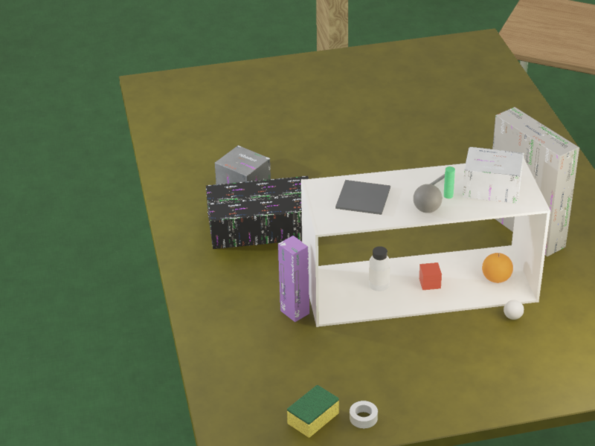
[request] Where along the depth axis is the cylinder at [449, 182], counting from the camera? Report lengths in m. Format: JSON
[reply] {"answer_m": 2.52}
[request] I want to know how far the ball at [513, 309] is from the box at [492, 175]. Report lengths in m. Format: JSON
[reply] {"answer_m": 0.29}
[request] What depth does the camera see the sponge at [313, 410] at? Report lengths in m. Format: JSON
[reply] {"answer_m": 2.36}
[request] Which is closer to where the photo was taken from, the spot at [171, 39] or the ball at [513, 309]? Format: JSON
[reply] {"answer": "ball at [513, 309]"}
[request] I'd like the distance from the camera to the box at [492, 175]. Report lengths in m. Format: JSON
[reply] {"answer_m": 2.50}
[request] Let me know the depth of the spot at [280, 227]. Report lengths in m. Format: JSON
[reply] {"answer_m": 2.80}
